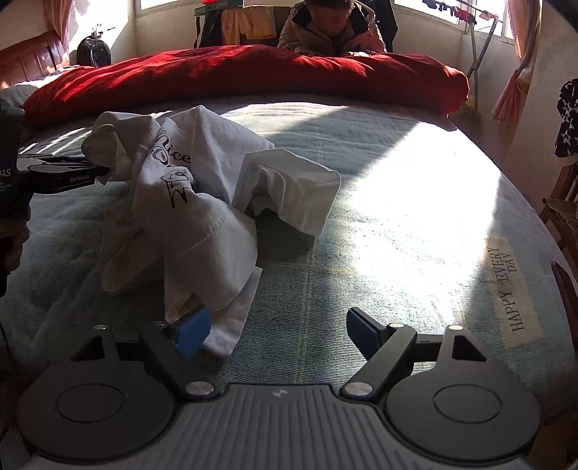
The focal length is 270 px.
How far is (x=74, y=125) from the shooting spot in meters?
0.66

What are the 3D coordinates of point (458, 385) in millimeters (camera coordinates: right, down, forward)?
(45, 35, 51)

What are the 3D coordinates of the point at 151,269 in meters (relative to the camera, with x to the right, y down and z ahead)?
(-0.112, 0.017, 0.214)

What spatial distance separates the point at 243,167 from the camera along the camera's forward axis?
0.783ft

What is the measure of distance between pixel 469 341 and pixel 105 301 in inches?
10.76

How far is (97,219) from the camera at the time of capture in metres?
0.30

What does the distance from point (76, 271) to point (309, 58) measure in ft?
2.46

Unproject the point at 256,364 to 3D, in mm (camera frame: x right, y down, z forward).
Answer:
(-18, 87, 190)

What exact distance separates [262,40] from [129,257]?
1.78 metres

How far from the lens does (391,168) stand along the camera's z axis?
384 mm

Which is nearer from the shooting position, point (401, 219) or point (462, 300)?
point (462, 300)

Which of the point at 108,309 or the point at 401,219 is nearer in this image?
the point at 108,309

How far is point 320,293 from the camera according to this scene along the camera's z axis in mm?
231

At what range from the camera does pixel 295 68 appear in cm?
61.1

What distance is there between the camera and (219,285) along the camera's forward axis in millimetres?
200

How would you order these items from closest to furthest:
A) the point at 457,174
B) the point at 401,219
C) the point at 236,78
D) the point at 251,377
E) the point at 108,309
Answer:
the point at 251,377
the point at 108,309
the point at 401,219
the point at 457,174
the point at 236,78

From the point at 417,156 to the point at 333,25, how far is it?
0.74 meters

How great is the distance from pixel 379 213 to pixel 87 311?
0.34m

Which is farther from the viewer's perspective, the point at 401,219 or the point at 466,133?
the point at 466,133

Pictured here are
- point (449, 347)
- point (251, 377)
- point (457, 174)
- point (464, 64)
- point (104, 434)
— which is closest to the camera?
point (104, 434)

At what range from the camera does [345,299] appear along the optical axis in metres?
0.23

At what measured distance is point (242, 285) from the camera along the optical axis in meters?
0.22
